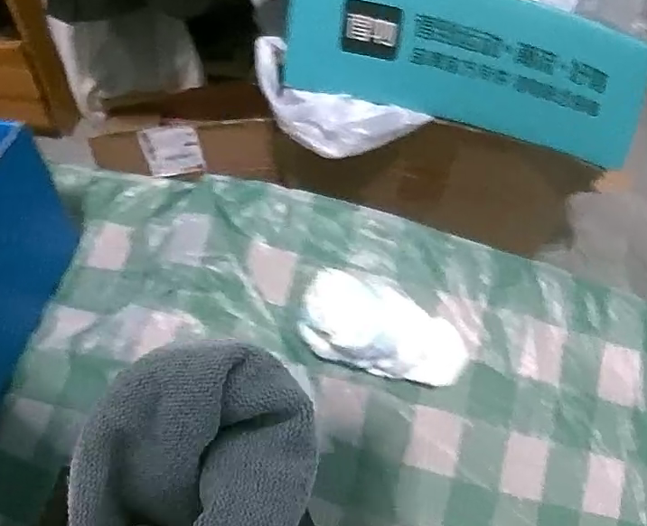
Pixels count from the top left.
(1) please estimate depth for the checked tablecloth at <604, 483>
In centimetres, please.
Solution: 29.1 centimetres
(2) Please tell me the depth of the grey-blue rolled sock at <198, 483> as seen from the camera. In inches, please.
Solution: 3.7 inches
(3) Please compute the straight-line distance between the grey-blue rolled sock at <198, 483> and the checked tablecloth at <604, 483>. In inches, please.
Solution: 11.5 inches
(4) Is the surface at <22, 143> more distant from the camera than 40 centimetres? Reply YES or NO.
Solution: NO
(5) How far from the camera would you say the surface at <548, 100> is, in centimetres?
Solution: 47.3 centimetres
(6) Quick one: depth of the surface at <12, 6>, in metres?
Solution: 0.661 metres
